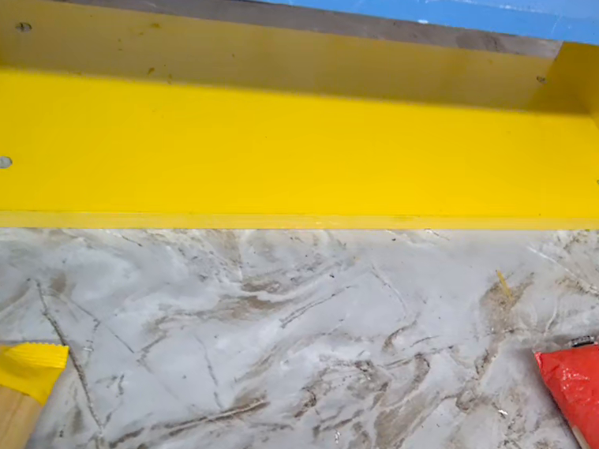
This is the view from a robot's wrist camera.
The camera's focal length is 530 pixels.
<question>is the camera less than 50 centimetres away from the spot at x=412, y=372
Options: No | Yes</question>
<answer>Yes</answer>
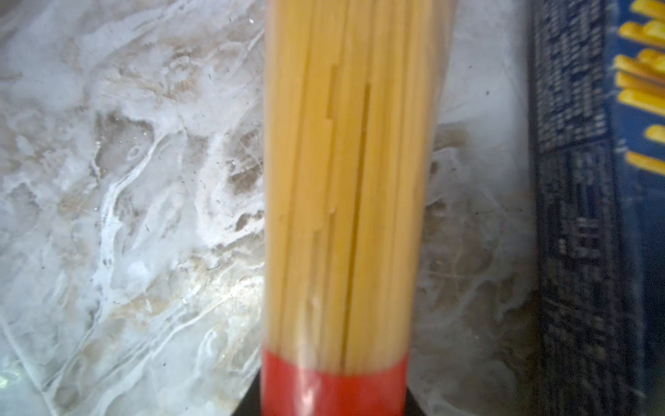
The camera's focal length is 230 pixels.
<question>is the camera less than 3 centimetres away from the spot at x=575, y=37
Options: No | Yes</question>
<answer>No</answer>
